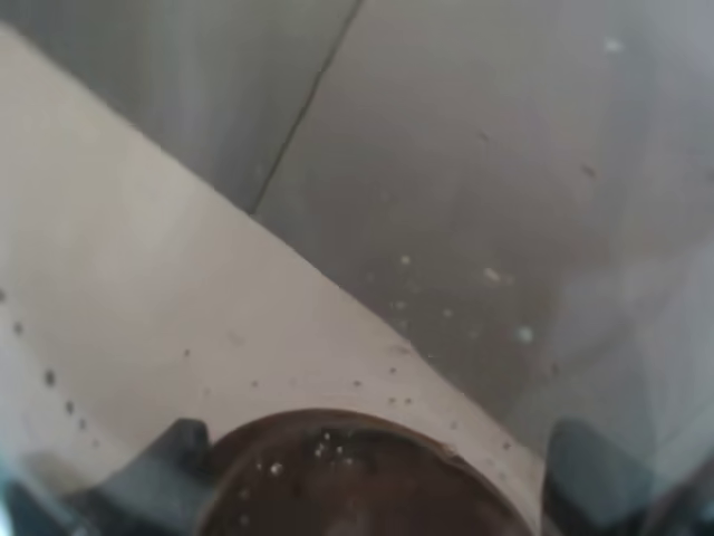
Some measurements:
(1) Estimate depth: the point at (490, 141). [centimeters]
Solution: 50.2 centimeters
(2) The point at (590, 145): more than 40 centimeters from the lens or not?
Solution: Yes
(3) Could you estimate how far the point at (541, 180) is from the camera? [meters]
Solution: 0.495 meters
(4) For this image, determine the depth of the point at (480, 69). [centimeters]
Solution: 49.6 centimeters
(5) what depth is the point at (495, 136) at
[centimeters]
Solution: 50.0 centimeters
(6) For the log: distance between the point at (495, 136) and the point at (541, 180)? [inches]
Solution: 1.8 inches
